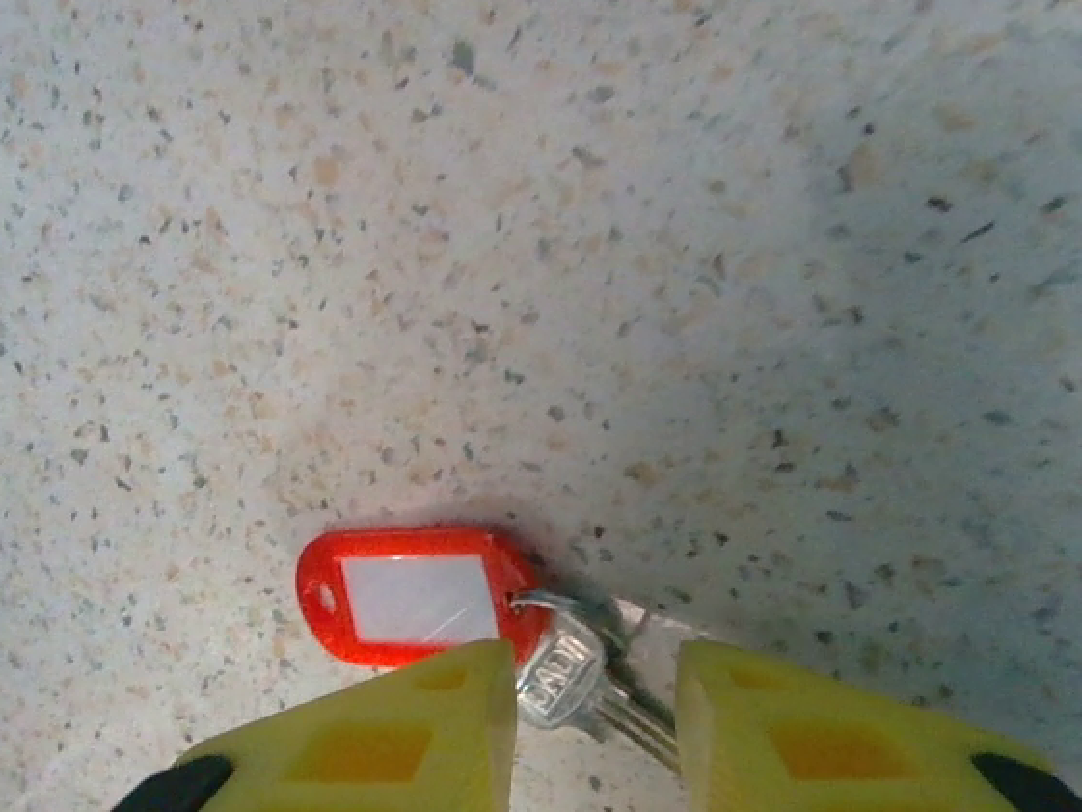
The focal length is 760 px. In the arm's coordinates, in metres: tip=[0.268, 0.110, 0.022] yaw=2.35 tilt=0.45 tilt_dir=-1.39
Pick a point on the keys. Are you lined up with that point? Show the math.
Keys: pixel (552, 668)
Where the gripper would land: (631, 622)
Offset right in the image ≈ -0.011 m
Offset up in the image ≈ -0.007 m
Image right, in the arm's axes = (cos(yaw), sin(yaw)) = (cos(2.35), sin(2.35)) = (-0.703, 0.711)
Image up, in the arm's axes = (-sin(yaw), cos(yaw)) = (-0.711, -0.703)
Move = offset right * image right + offset up * image up = -0.011 * (-0.703, 0.711) + (-0.007) * (-0.711, -0.703) = (0.013, -0.003) m
Goal = tip + move = (0.268, 0.110) + (0.013, -0.003) = (0.281, 0.107) m
Distance to move = sqrt(0.013^2 + (-0.003)^2) = 0.013 m
Lined up (within 0.02 m)? 0.013 < 0.02, so yes
